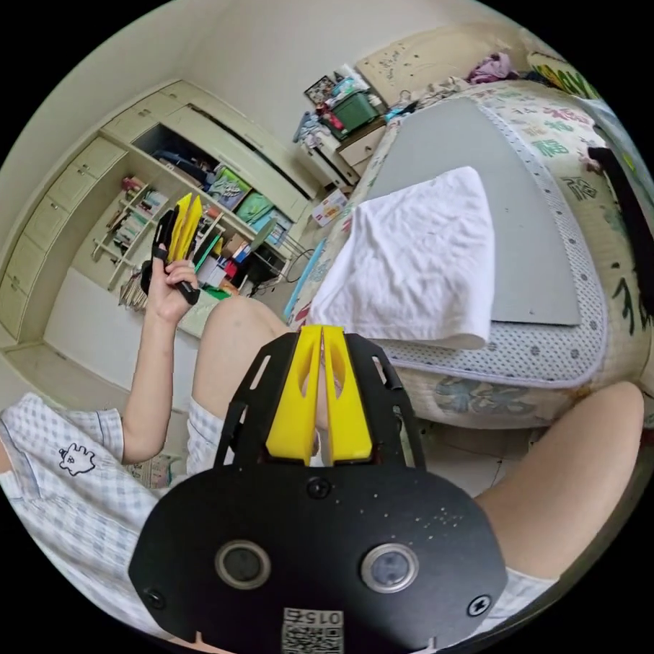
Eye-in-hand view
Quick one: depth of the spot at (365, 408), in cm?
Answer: 7.1
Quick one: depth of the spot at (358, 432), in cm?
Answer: 6.3
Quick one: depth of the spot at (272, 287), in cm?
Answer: 212.0
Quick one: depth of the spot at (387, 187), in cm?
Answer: 49.3
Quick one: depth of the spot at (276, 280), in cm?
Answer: 205.5
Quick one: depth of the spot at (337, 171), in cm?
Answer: 172.1
